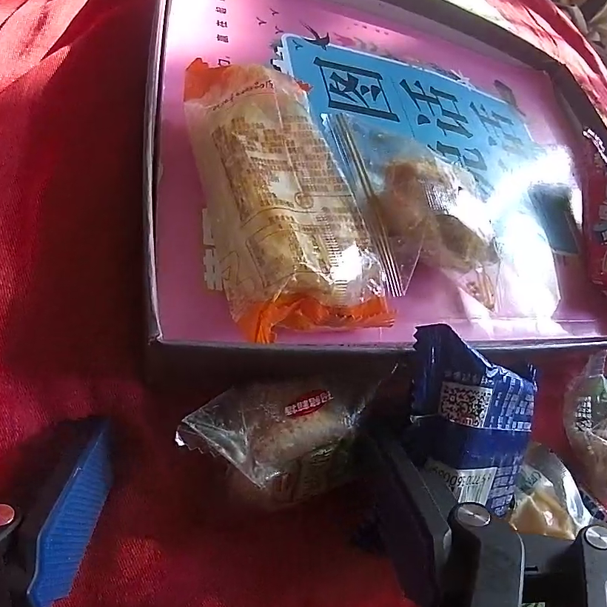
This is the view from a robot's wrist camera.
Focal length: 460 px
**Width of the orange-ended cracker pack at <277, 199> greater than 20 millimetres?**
Yes.

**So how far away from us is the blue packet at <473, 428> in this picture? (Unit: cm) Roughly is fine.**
Maybe 10 centimetres.

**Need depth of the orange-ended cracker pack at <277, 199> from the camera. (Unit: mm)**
Looks like 126 millimetres.

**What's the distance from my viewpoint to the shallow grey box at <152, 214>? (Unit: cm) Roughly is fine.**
The shallow grey box at <152, 214> sits about 11 centimetres away.

